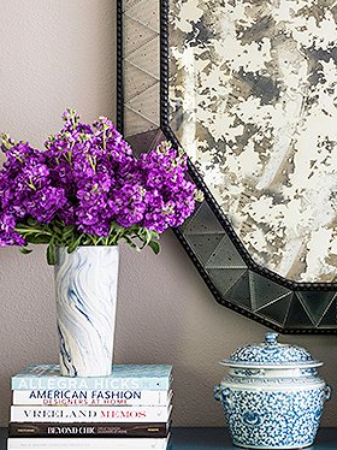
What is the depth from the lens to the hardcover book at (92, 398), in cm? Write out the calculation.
Edges: (11, 397), (171, 397)
Actual size across the line of sight ≈ 28.5 cm
Size in pixels = 171 - 11 = 160 px
Focal length ≈ 1100 px
Distance = focal length * actual size / size in pixels = 1100 * 28.5 / 160 = 195.9 cm
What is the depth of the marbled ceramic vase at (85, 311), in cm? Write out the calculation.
Edges: (88, 246), (87, 377)
Actual size across the line of sight ≈ 23.9 cm
Size in pixels = sqrt((88 - 87)^2 + (377 - 246)^2) = 131 px
Distance = focal length * actual size / size in pixels = 1100 * 23.9 / 131 = 200.7 cm
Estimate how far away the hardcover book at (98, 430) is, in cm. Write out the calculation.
Edges: (8, 430), (169, 430)
Actual size across the line of sight ≈ 28.6 cm
Size in pixels = 169 - 8 = 161 px
Distance = focal length * actual size / size in pixels = 1100 * 28.6 / 161 = 195.4 cm
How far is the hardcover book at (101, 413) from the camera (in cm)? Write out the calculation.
Edges: (10, 413), (170, 413)
Actual size across the line of sight ≈ 28.5 cm
Size in pixels = 170 - 10 = 160 px
Distance = focal length * actual size / size in pixels = 1100 * 28.5 / 160 = 195.9 cm
